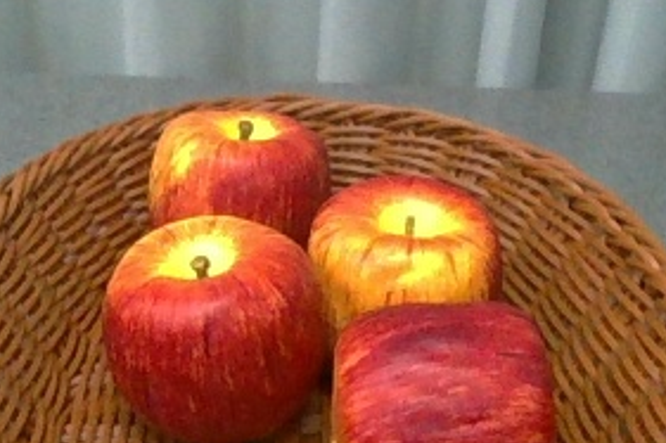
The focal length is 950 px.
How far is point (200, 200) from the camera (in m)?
0.347
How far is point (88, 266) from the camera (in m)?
0.376
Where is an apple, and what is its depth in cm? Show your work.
Position in the image: (442, 411)
Opposite edges: (330, 420), (555, 420)
Size in the image = 555 - 330 = 225 px
Real size ≈ 5.9 cm
Depth = focal length · real size / size in the image = 950 · 5.9 / 225 = 24.9 cm
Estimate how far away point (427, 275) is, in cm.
29.5
